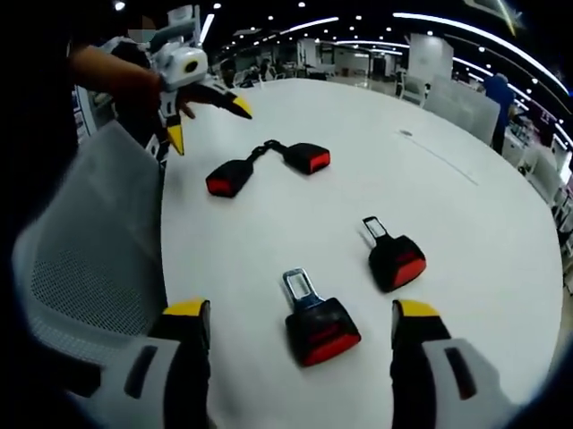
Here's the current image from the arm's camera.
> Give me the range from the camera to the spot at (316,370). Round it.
Along the camera's viewing axis, the spot at (316,370) is 5 inches out.
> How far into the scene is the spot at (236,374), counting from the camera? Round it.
The spot at (236,374) appears at a camera distance of 4 inches.
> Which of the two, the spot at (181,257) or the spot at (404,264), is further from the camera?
Between the spot at (181,257) and the spot at (404,264), the one lying at greater depth is the spot at (181,257).
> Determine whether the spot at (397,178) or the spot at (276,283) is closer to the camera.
Measured from the camera, the closer of the spot at (397,178) and the spot at (276,283) is the spot at (276,283).
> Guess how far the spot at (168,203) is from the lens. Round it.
The camera sees the spot at (168,203) at a depth of 10 inches.
